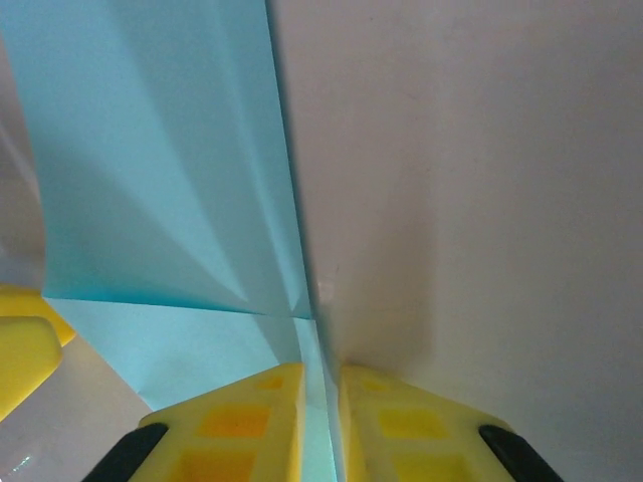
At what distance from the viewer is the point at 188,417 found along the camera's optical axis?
6.6cm

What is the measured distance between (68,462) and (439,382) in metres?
0.198

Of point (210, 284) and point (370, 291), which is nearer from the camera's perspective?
point (370, 291)

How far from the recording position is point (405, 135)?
71mm

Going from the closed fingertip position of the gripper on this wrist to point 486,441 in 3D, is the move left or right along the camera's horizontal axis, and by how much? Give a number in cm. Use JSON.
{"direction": "right", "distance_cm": 2.4}

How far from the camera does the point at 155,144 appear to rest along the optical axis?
0.330 feet

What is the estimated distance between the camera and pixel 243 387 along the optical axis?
0.078 meters

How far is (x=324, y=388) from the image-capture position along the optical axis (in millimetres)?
96

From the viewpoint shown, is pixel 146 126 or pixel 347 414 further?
pixel 146 126

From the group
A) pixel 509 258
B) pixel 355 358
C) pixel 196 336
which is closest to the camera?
pixel 509 258

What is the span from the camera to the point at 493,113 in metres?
0.064

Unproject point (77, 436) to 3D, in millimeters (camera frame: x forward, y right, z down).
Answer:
(176, -109, 88)

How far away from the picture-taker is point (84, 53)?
0.104m

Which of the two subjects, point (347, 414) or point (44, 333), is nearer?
point (347, 414)

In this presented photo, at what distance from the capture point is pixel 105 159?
4.38 inches

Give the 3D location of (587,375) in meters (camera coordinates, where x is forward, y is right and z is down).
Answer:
(0.068, 0.047, 0.023)

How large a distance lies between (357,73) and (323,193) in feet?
0.079

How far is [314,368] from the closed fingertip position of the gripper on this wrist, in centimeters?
0.4

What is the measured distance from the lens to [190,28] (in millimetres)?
86

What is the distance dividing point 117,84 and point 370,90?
70mm

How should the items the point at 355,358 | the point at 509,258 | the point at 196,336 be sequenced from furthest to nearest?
the point at 196,336
the point at 355,358
the point at 509,258

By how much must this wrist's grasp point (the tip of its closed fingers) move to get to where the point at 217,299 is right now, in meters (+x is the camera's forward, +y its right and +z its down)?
(0.011, -0.029, -0.018)

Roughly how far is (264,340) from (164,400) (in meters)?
0.055

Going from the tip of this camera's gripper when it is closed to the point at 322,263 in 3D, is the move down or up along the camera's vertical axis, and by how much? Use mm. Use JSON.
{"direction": "up", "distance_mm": 29}

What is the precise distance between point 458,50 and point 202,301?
0.085 m

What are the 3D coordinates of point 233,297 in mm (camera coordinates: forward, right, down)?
(102, -22, 15)

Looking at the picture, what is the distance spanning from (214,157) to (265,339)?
0.154ft
